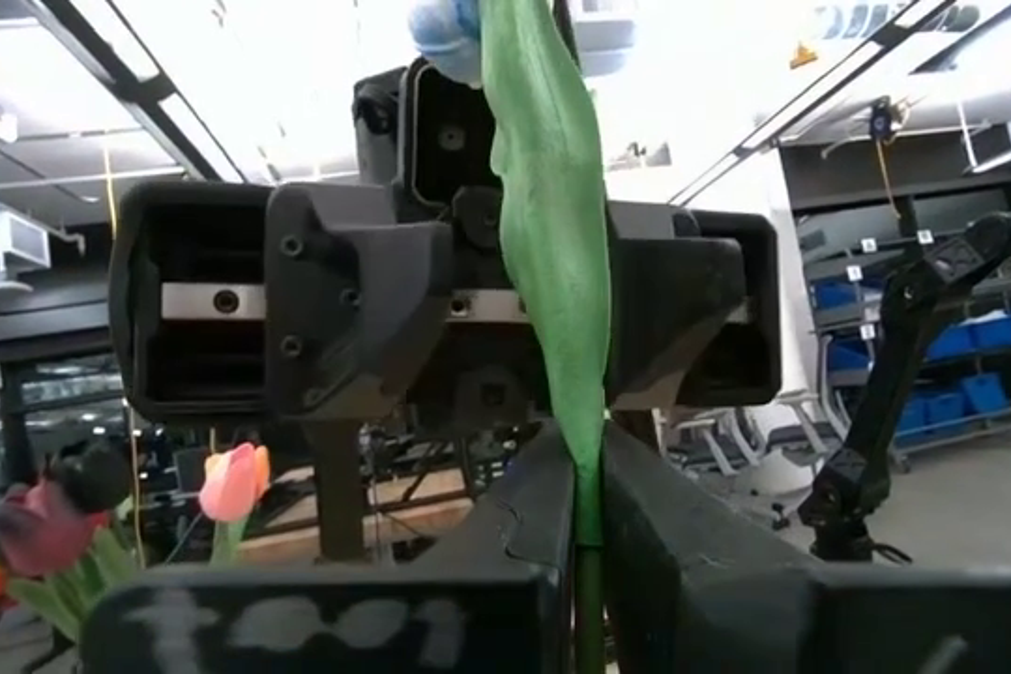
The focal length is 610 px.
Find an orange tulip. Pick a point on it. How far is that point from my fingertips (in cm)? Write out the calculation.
Where the fingertips would meet: at (586, 448), depth ≈ 11.0 cm
Orange tulip: at (233, 489), depth ≈ 36.8 cm
Forward = object depth - fingertip depth = 36.8 - 11.0 = 25.8 cm
Right of the fingertips ≈ -19.1 cm
Down from the fingertips ≈ 7.1 cm
Distance = √(forward² + right² + down²) = √(25.8² + (-19.1)² + 7.1²) = 32.9 cm
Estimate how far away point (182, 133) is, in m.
2.35
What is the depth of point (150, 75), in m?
1.95
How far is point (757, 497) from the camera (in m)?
3.88
